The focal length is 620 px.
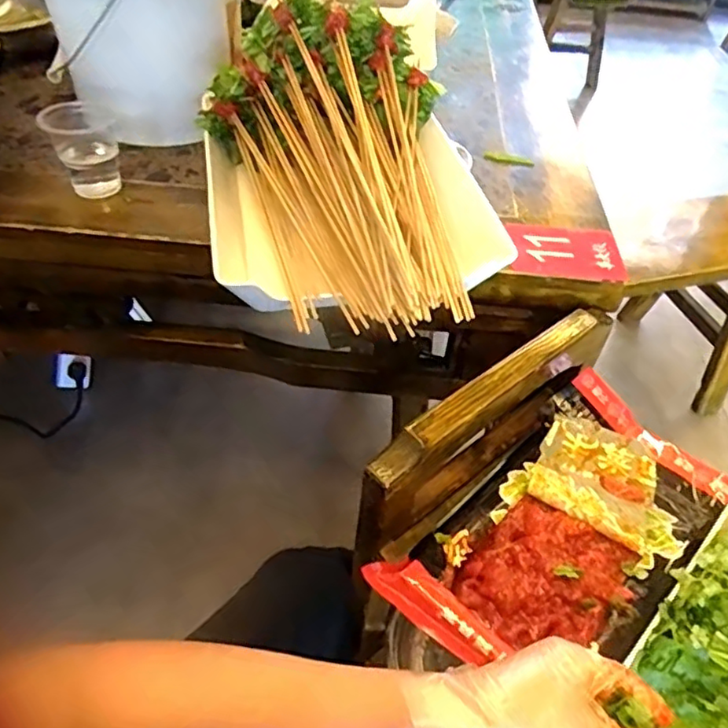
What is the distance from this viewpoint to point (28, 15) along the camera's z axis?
3.584 ft

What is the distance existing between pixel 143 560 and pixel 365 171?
104.2 centimetres

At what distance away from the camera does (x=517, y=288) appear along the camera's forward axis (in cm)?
57.3

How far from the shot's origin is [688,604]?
422 mm

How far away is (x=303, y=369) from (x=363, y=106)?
0.942 feet

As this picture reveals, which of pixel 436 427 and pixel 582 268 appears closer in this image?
pixel 436 427

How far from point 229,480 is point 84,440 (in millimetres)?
420

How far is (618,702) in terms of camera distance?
1.050ft

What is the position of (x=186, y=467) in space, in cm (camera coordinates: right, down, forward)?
(-38.4, 22.4, 135.6)

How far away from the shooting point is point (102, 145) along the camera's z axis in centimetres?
67.8

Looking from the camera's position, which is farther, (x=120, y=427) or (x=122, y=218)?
(x=120, y=427)

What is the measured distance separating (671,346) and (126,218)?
4.357 feet

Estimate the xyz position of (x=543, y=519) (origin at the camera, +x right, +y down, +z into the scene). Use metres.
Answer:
(0.143, 0.123, 0.487)

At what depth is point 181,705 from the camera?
314 millimetres

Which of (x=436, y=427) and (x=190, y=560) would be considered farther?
(x=190, y=560)

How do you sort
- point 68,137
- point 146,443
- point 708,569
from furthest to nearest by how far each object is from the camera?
point 146,443
point 68,137
point 708,569

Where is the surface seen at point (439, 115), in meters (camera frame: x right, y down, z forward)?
(0.097, -0.319, 0.790)

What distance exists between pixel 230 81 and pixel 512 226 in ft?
1.001

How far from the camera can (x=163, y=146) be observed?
2.475 feet

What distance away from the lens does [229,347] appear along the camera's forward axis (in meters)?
0.702

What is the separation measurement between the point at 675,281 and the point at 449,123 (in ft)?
2.032

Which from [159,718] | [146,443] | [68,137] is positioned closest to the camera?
[159,718]

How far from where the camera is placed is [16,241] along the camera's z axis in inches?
26.17
